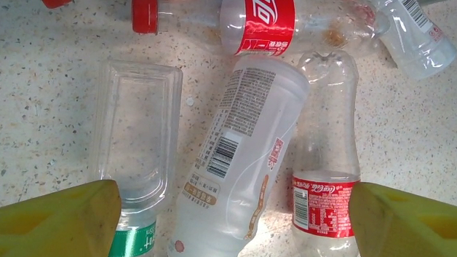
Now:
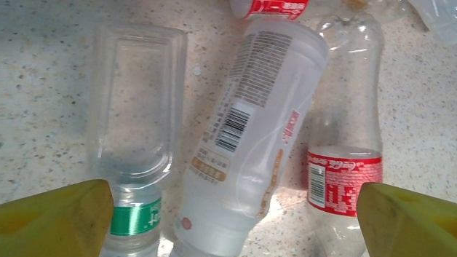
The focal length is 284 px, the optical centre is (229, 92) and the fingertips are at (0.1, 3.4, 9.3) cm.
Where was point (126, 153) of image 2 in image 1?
[122, 179]
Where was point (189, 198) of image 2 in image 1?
[182, 221]
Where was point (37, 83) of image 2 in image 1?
[41, 113]
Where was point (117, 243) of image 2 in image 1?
out of view
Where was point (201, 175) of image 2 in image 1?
[193, 200]
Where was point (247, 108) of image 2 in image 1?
[235, 137]
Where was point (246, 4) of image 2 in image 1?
[235, 43]
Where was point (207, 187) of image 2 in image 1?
[199, 211]
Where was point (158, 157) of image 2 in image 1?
[152, 183]
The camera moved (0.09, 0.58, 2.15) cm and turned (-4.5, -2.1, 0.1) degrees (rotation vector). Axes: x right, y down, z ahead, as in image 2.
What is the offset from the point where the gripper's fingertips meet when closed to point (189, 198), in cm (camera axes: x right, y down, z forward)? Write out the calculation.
Match in image 1: (182, 221)
Lens distortion: small
Without the rotation = (182, 221) rotated by (4.5, 2.1, -0.1) degrees = (194, 194)
Parallax in x = 194 − 189 = 5 px, too small to triangulate
Depth ≈ 19.3 cm
Right of the camera = (x − centre x) × depth / focal length = (189 − 229) × 19.3 / 284 = -2.7 cm
Down from the camera = (y − centre y) × depth / focal length = (198 − 92) × 19.3 / 284 = 7.2 cm
Offset = (right, down, depth) − fingertips = (-2.7, 7.2, 19.3) − (0.1, 3.4, 9.3) = (-2.8, 3.8, 10.0) cm
If I closed now, would that point be between the fingertips? no
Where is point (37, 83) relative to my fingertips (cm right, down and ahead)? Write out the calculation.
Match in image 1: (41, 113)
Lens distortion: small
Without the rotation = (41, 113) rotated by (4.5, 2.1, -0.1) degrees = (56, 91)
Parallax in x = 56 − 37 = 19 px
Pixels from centre = 56 − 229 = -173 px
Depth = (focal length × move right − pixels from centre × move ahead) / parallax = (284 × 0.09 − (-173) × 2.15) / 19 = (25.56 − (-371.95)) / 19 = 397.51 / 19 = 20.9 cm
Right of the camera ≈ -14.3 cm
Down from the camera ≈ -0.7 cm
Offset = (right, down, depth) − fingertips = (-14.3, -0.7, 20.9) − (0.1, 3.4, 9.3) = (-14.4, -4.1, 11.6) cm
If I closed now, would that point be between the fingertips? no
